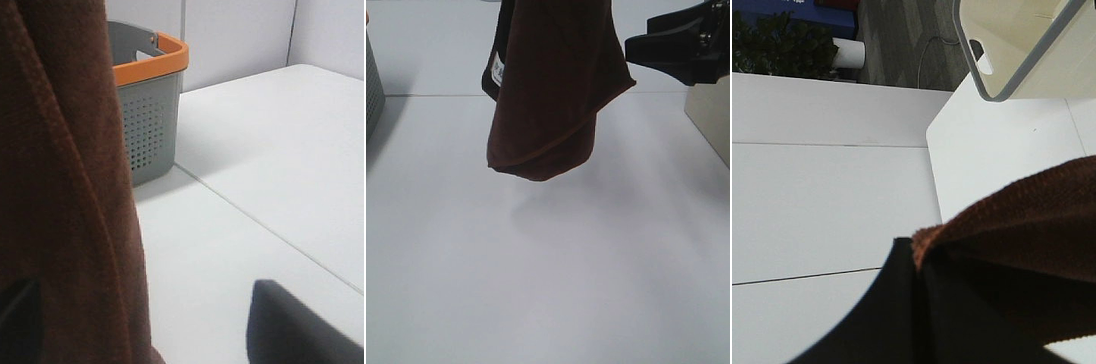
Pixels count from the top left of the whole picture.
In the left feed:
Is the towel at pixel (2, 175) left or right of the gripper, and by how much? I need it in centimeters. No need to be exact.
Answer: For the towel at pixel (2, 175): 3 centimeters left.
